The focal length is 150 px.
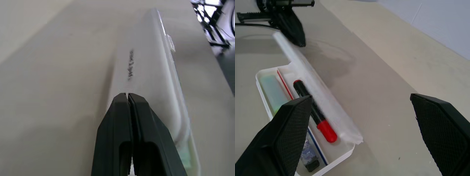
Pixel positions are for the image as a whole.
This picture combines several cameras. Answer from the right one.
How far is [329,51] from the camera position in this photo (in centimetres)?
38.6

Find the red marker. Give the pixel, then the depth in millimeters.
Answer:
(313, 116), 235 millimeters

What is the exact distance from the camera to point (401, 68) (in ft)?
1.36

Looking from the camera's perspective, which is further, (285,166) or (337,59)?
(337,59)

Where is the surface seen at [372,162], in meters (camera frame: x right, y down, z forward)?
(0.032, 0.108, 0.210)

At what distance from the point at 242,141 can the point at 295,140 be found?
176mm

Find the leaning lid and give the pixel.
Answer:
(313, 85)

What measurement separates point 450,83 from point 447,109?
0.42 metres

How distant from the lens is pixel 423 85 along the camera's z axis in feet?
1.24

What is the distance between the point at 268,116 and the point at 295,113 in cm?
18.2

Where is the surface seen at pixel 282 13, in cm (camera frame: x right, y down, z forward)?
(-11.1, -12.2, 23.5)

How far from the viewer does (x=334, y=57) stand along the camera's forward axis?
371 mm

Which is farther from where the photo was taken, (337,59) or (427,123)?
(337,59)

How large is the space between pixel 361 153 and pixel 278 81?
7.72 inches

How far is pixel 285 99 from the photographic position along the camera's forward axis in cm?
24.8

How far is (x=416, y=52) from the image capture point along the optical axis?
1.667 feet

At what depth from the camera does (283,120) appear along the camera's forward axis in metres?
0.07

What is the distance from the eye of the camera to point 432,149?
0.251 feet

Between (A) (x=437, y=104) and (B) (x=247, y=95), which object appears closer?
(A) (x=437, y=104)
